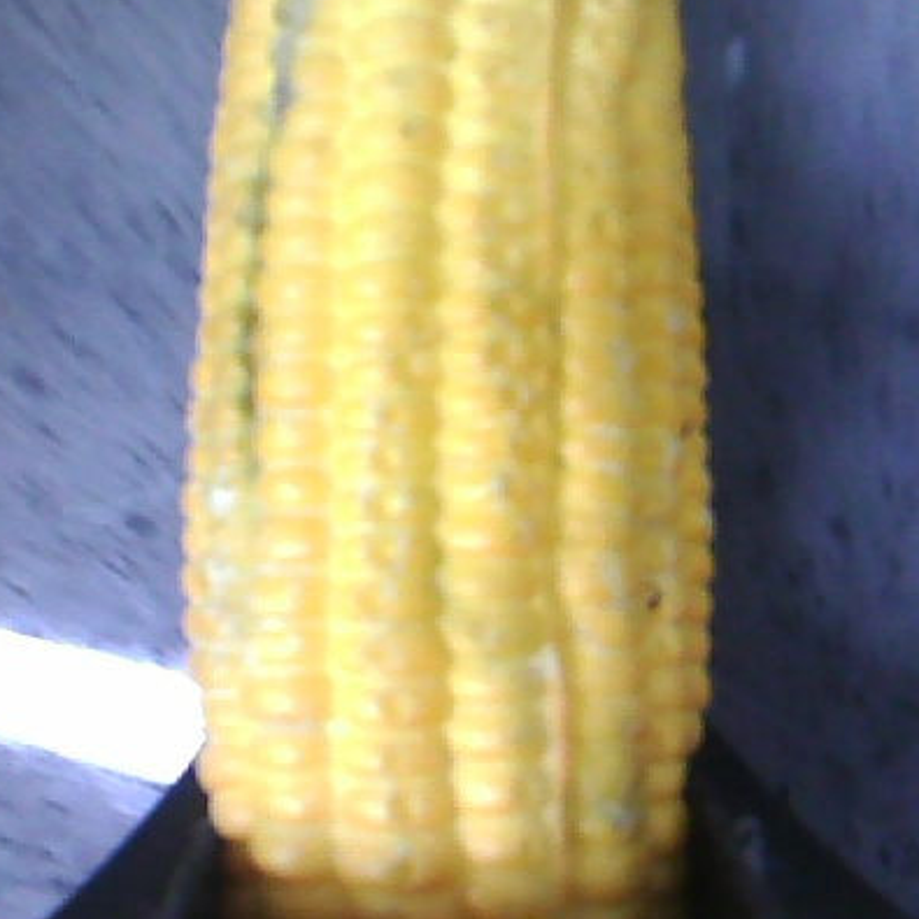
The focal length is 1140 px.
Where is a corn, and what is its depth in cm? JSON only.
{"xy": [450, 492], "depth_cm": 8.7}
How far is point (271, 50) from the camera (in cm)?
9.4
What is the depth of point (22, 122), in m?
0.178
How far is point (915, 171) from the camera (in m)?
0.142
